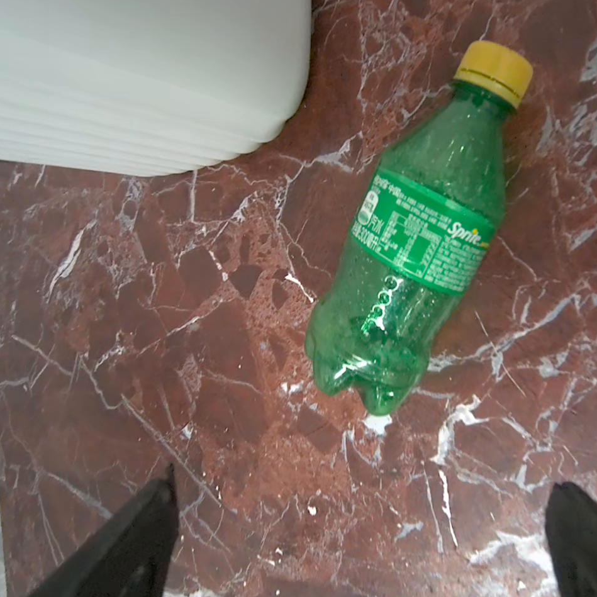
**Is it false that the yellow cap located at (494, 67) sits left of the photo's centre?
A. yes
B. no**
A

**To drop the yellow cap located at (494, 67) out of the shot soonest, which way should the camera pan, left or right?
A. right
B. left**
B

